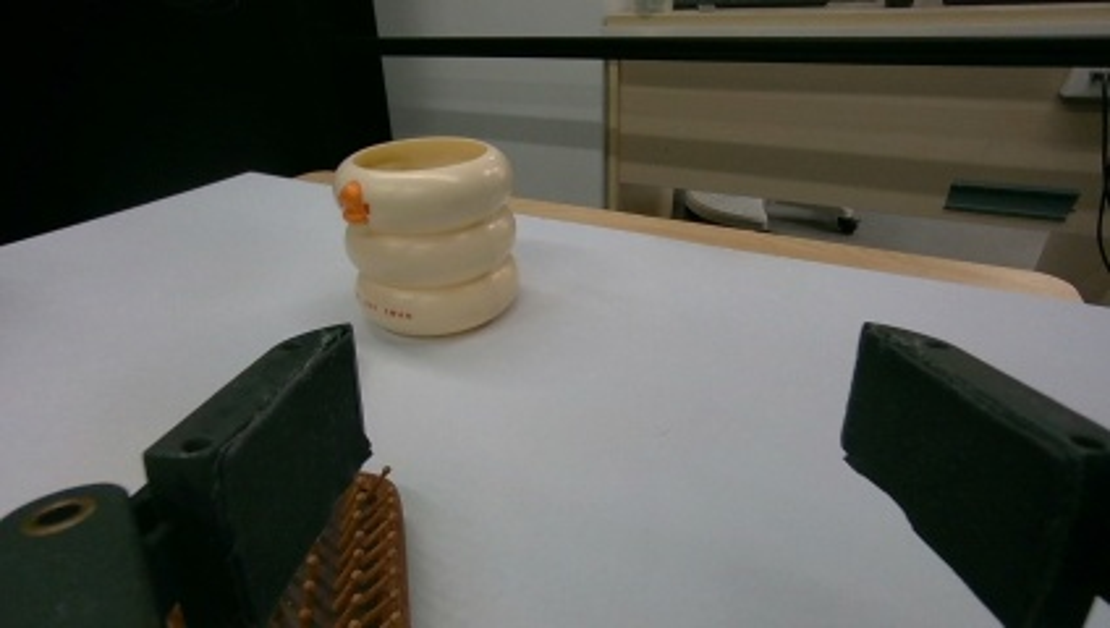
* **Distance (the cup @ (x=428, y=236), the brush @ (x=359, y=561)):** 17 centimeters.
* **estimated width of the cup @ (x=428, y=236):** 9 centimeters.
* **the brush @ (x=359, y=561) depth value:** 18 centimeters.
